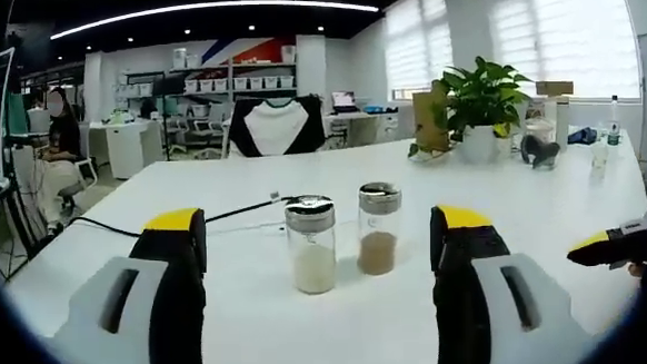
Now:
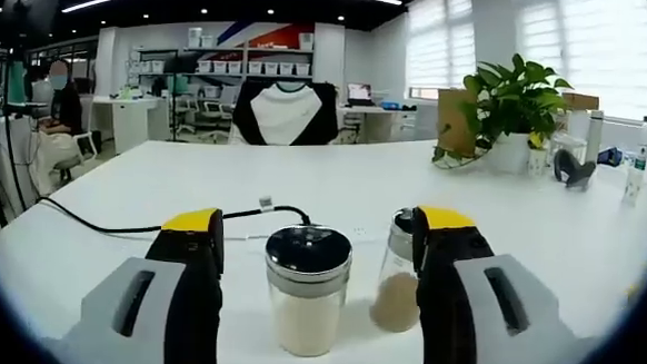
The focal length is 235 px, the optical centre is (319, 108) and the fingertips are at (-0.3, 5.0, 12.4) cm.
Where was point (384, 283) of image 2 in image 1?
[363, 240]
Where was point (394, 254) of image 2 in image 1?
[366, 213]
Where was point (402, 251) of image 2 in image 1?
[368, 207]
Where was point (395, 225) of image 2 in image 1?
[361, 192]
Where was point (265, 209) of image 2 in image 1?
[275, 200]
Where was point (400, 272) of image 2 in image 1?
[374, 231]
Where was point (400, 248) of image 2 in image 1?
[366, 206]
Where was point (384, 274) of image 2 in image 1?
[362, 233]
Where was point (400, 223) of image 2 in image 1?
[366, 190]
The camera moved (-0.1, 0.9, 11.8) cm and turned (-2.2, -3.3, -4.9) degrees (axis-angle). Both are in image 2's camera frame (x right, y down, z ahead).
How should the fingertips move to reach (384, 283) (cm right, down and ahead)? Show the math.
In image 1: (363, 240)
Lens distortion: too large to triangulate
Depth by eye ≈ 15.0 cm
Right of the camera ≈ 5.3 cm
Down from the camera ≈ 14.6 cm
From the fingertips = (right, down, depth) - fingertips = (5.3, 14.6, 15.0) - (-0.3, 5.0, 12.4) = (5.6, 9.6, 2.6) cm
Would the fingertips close on that exact spot? no
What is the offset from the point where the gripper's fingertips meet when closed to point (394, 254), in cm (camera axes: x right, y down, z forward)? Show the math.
In image 1: (366, 213)
Lens distortion: too large to triangulate
Depth by eye ≈ 14.3 cm
Right of the camera ≈ 5.5 cm
Down from the camera ≈ 10.8 cm
From the fingertips = (right, down, depth) - fingertips = (5.5, 10.8, 14.3) - (-0.3, 5.0, 12.4) = (5.8, 5.8, 1.9) cm
Would the fingertips close on that exact spot? no
